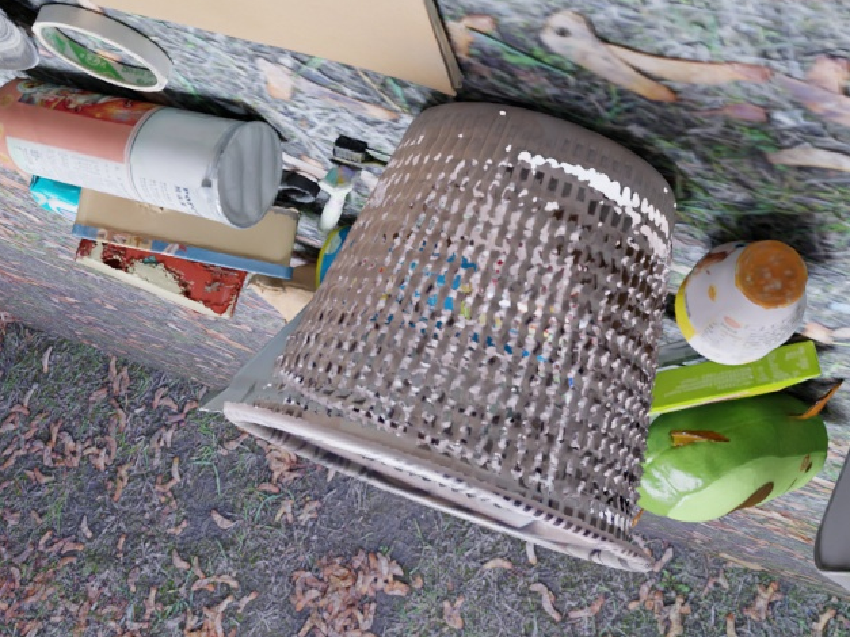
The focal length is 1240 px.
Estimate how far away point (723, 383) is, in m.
0.84
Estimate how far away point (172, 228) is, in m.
0.92
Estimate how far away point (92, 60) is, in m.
0.75
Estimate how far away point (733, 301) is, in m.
0.64
